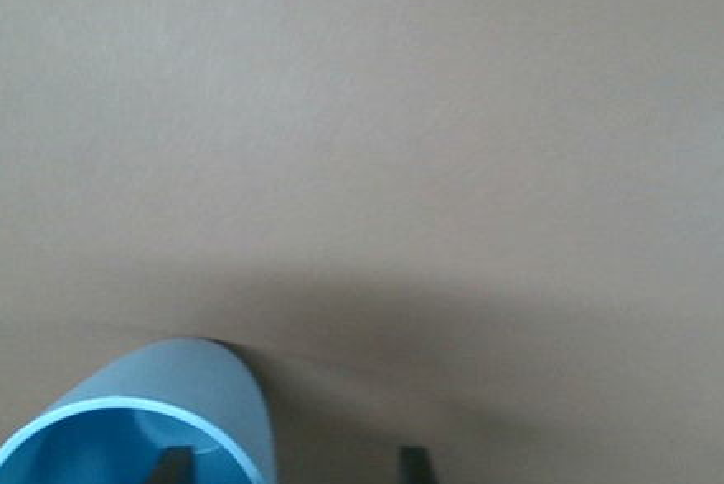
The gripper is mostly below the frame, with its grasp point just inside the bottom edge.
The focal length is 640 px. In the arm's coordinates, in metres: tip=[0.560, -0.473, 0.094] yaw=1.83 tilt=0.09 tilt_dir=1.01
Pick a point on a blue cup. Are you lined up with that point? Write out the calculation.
Blue cup: at (78, 463)
Where the gripper would land: (295, 361)
Error right in the image ≈ -0.071 m
Error up in the image ≈ -0.015 m
Image right, in the arm's axes = (cos(yaw), sin(yaw)) = (cos(1.83), sin(1.83)) = (-0.256, 0.967)
Image up, in the arm's axes = (-sin(yaw), cos(yaw)) = (-0.967, -0.256)
Move = error right * image right + error up * image up = -0.071 * (-0.256, 0.967) + (-0.015) * (-0.967, -0.256) = (0.033, -0.065) m
Goal = tip + move = (0.560, -0.473) + (0.033, -0.065) = (0.593, -0.538) m
Length of the move = sqrt(0.033^2 + (-0.065)^2) = 0.073 m
Lined up (within 0.02 m)? 0.073 >= 0.02, so no
